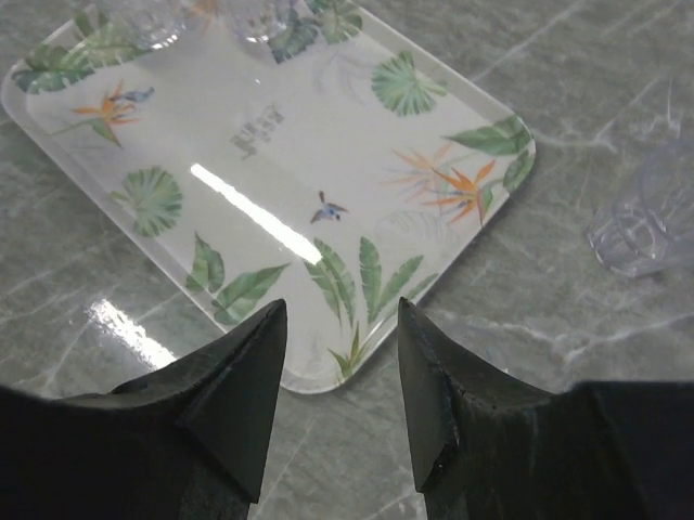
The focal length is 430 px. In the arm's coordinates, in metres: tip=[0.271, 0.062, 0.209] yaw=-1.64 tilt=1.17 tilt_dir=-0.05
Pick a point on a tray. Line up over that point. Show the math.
Tray: pixel (317, 167)
Spot straight below the gripper: (361, 353)
Gap right in the image ≈ -0.039 m
Gap up in the image ≈ 0.164 m
Image right, in the arm's axes = (cos(yaw), sin(yaw)) = (cos(-1.64), sin(-1.64)) = (-0.069, -0.998)
Image up, in the arm's axes = (-sin(yaw), cos(yaw)) = (0.998, -0.069)
Move = gap right × image right + gap up × image up = -0.039 × (-0.069, -0.998) + 0.164 × (0.998, -0.069) = (0.166, 0.028) m
Target = tip + move = (0.271, 0.062) + (0.166, 0.028) = (0.437, 0.090) m
Distance to move = √(0.166² + 0.028²) = 0.168 m
Lined up to begin with (within 0.02 m)? 0.168 ≥ 0.02, so no
